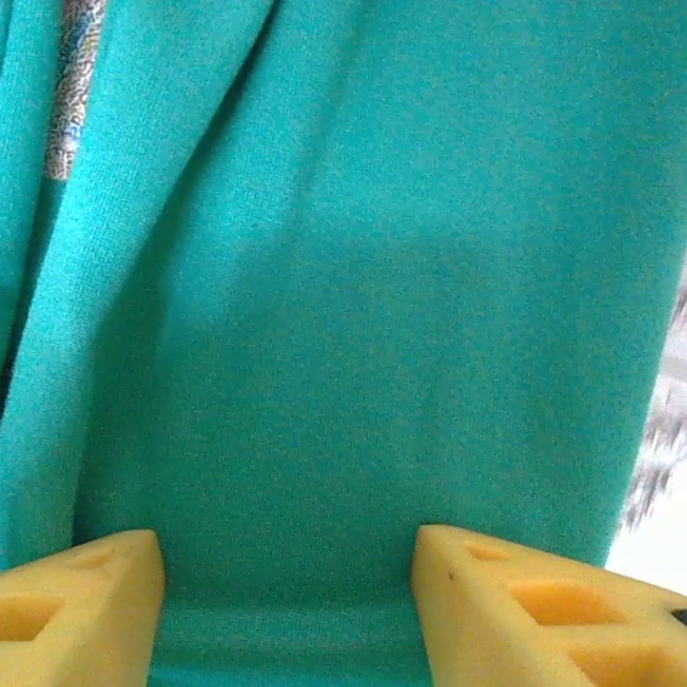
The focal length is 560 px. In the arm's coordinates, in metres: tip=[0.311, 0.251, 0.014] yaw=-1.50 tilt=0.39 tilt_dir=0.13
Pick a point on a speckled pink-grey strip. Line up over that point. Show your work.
Speckled pink-grey strip: at (79, 85)
Spot straight below the gripper: (289, 555)
Offset right in the image ≈ -0.033 m
Offset up in the image ≈ 0.078 m
Image right, in the arm's axes = (cos(yaw), sin(yaw)) = (cos(-1.50), sin(-1.50)) = (0.071, -0.997)
Image up, in the arm's axes = (-sin(yaw), cos(yaw)) = (0.997, 0.071)
Move = offset right * image right + offset up * image up = -0.033 * (0.071, -0.997) + 0.078 * (0.997, 0.071) = (0.075, 0.038) m
New position = tip + move = (0.311, 0.251) + (0.075, 0.038) = (0.386, 0.289) m
Distance to move = sqrt(0.075^2 + 0.038^2) = 0.084 m
Lined up to begin with (within 0.02 m)? 0.084 >= 0.02, so no
